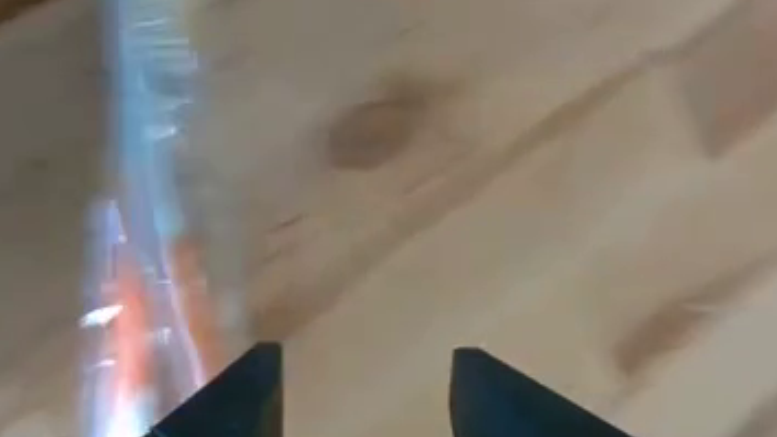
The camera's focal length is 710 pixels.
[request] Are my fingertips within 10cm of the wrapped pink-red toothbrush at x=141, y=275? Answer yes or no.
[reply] yes
